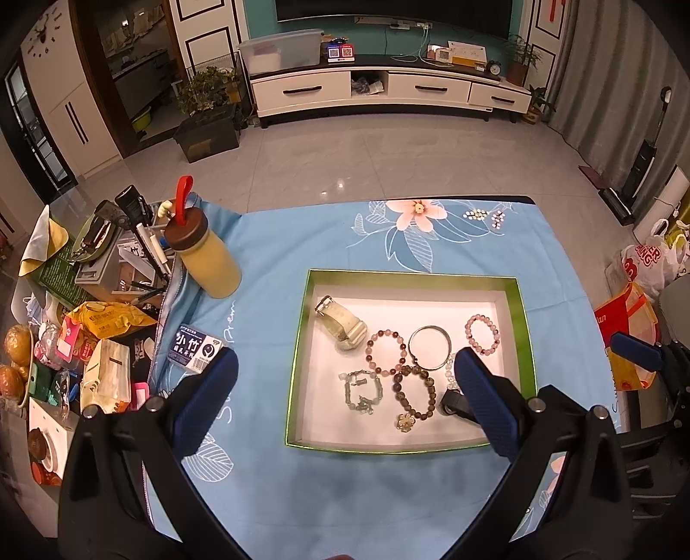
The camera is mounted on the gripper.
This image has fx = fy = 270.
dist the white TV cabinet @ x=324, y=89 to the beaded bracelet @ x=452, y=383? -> 1.68m
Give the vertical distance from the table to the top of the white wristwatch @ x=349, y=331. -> 0.06m
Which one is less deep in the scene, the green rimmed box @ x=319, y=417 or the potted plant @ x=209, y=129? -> The green rimmed box
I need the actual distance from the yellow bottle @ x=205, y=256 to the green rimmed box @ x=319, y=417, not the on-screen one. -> 0.25m
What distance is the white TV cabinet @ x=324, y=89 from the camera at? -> 1.35m
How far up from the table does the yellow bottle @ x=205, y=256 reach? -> 0.14m
